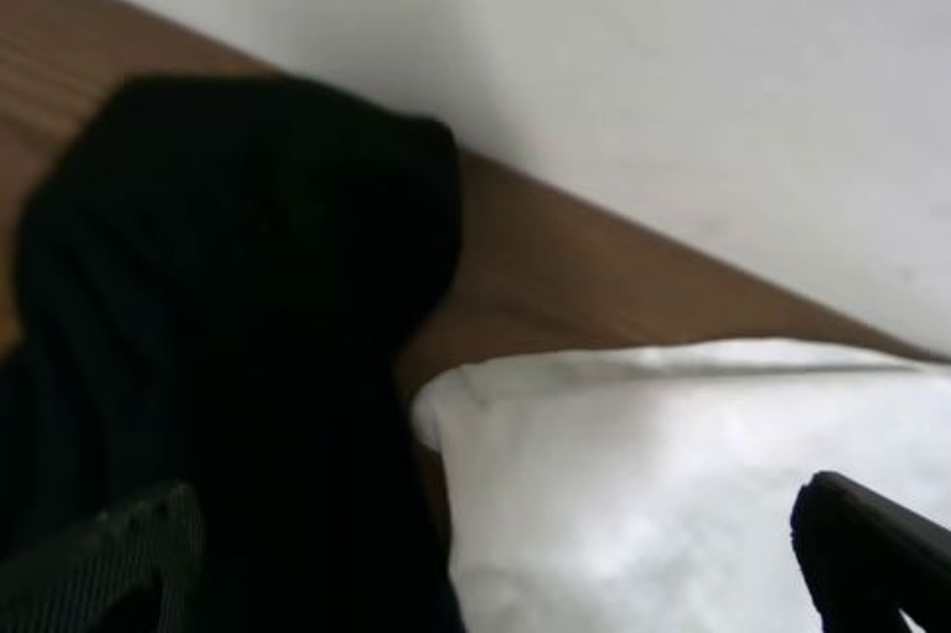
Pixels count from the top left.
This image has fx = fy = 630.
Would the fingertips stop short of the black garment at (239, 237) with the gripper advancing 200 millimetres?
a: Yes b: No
b
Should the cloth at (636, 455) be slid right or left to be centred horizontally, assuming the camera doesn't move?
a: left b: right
a
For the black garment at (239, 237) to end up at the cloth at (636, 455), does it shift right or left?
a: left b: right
b
